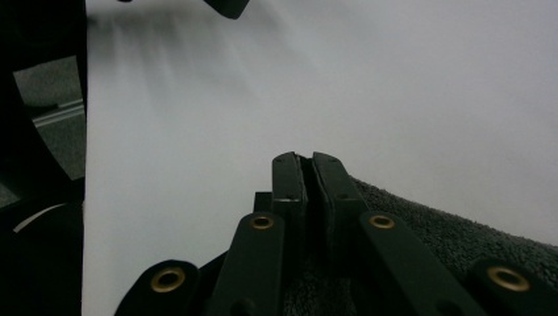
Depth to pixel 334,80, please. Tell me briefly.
The image puts pixel 334,80 at a depth of 8.4 in.
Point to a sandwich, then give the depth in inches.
There isn't a sandwich in this view.
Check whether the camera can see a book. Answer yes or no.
No.
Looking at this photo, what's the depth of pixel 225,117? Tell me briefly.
The distance from the camera to pixel 225,117 is 7.8 in.
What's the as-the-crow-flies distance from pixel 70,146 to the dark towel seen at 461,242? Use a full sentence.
From pixel 70,146 to the dark towel seen at 461,242 it is 49.9 in.
